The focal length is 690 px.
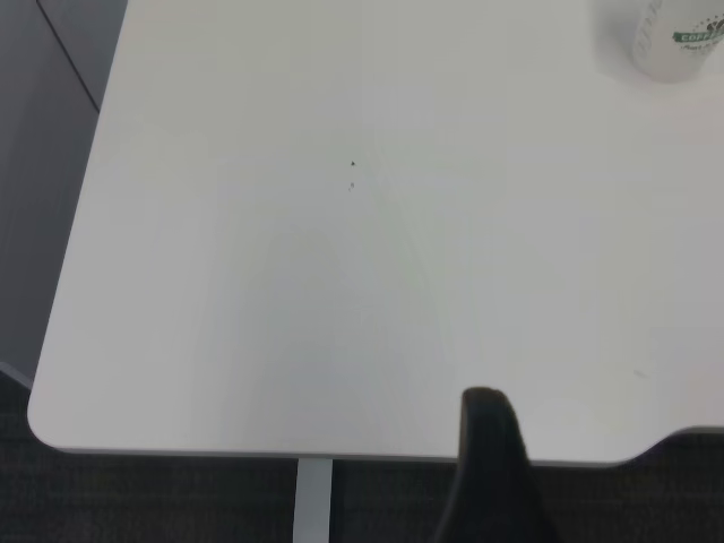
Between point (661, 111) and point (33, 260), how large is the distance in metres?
0.683

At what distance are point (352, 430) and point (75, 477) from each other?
0.958m

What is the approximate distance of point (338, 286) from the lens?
513 millimetres

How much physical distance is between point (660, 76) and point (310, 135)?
0.296m

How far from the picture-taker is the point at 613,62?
0.597 m

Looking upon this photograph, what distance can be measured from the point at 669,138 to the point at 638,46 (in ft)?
0.283

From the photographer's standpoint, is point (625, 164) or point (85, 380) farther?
point (625, 164)

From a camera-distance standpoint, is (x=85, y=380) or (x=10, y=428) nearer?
(x=85, y=380)

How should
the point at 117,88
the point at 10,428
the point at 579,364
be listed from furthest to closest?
the point at 10,428, the point at 117,88, the point at 579,364

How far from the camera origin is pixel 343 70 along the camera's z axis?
0.603 meters

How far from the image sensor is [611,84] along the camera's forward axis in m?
0.587

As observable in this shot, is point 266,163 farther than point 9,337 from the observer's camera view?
No

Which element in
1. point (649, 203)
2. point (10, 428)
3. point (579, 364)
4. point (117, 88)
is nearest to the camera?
point (579, 364)

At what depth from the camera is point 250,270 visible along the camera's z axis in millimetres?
521

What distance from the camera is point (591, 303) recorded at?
1.641 ft

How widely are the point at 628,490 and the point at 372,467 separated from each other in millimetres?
434

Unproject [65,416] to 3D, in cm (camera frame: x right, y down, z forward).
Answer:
(-20.8, 9.4, 47.8)

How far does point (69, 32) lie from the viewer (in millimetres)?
819

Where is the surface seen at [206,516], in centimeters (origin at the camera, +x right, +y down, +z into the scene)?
(-28.0, 40.7, 119.7)

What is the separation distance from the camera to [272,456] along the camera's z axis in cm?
47.0

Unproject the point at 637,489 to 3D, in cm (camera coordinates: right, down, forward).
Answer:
(45.2, 35.5, 118.3)

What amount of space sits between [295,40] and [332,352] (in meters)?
0.298

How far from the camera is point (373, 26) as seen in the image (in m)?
0.624
